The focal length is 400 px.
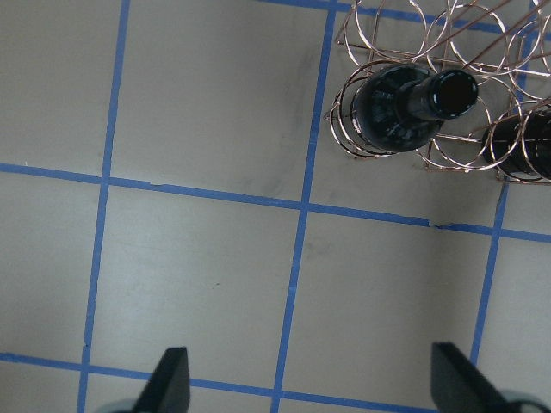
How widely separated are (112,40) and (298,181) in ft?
0.91

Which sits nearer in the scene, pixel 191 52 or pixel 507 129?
pixel 507 129

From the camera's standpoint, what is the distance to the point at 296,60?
0.47 metres

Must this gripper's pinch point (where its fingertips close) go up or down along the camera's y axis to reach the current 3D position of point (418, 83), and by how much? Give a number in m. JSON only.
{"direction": "up", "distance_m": 0.141}

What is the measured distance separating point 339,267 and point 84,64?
39.4 cm

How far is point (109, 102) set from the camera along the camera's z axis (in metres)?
0.48

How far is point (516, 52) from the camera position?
473 millimetres

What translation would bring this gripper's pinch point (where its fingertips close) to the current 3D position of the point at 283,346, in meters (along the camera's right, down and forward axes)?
(-0.007, 0.119, 0.340)

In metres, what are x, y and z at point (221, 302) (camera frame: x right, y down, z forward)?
(-0.073, 0.123, 0.496)

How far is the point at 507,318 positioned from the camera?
49.6cm

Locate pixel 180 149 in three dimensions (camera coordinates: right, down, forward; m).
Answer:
(-0.122, -0.066, 0.482)

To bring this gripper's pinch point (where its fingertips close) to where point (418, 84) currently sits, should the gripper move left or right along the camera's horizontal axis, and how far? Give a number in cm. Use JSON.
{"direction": "right", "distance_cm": 8.1}

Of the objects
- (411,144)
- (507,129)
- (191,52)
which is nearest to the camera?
(411,144)

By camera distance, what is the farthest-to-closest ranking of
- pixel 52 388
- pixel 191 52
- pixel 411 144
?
pixel 52 388 > pixel 191 52 > pixel 411 144

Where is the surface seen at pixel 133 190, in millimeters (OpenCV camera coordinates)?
(-179, -16, 486)

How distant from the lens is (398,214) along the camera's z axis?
19.18 inches

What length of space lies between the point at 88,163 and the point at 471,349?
528mm

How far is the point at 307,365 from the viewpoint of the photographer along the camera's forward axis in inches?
19.73

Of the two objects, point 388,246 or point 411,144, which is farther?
point 388,246

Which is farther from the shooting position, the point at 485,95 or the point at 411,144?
the point at 485,95

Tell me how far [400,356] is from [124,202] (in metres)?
0.39

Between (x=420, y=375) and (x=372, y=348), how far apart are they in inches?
2.81

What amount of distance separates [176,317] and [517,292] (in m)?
0.43

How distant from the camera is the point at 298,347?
0.50 meters

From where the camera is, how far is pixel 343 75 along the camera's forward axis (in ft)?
1.56

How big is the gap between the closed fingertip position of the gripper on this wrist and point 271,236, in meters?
0.33

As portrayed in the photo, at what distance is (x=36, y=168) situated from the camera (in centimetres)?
48.4
